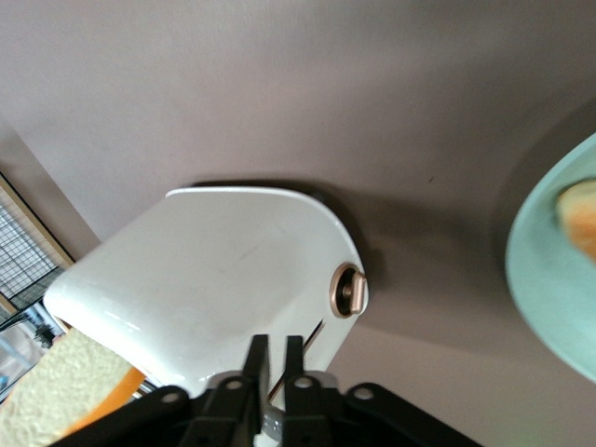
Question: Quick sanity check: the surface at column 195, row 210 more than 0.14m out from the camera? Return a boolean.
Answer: true

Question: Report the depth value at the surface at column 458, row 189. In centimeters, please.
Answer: 21.0cm

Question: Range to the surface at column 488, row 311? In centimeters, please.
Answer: 25.2cm

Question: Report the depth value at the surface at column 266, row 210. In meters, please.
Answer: 0.256m

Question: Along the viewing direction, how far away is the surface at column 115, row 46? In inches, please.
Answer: 12.0in

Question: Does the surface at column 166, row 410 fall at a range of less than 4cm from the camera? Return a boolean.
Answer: false

